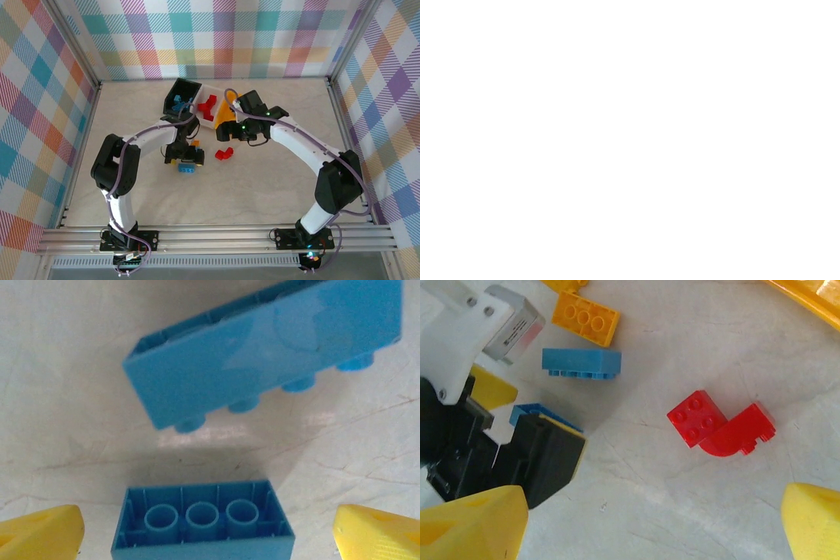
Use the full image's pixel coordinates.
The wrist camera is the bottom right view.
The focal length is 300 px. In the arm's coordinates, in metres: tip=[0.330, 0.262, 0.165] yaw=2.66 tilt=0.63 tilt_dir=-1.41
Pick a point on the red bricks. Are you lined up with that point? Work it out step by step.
Red bricks: pixel (719, 423)
Going straight down, the gripper lands at: (723, 443)
Offset right in the image ≈ -0.006 m
Offset up in the image ≈ 0.013 m
Image right, in the arm's axes = (cos(yaw), sin(yaw)) = (cos(2.66), sin(2.66)) = (-0.886, 0.463)
Image up, in the arm's axes = (-sin(yaw), cos(yaw)) = (-0.463, -0.886)
Move = offset right × image right + offset up × image up = -0.006 × (-0.886, 0.463) + 0.013 × (-0.463, -0.886) = (-0.001, -0.014) m
New position = tip + move = (0.330, 0.262) + (-0.001, -0.014) = (0.329, 0.248) m
Distance to move = √((-0.001)² + (-0.014)²) = 0.014 m
Lined up (within 0.02 m)? 0.014 < 0.02, so yes
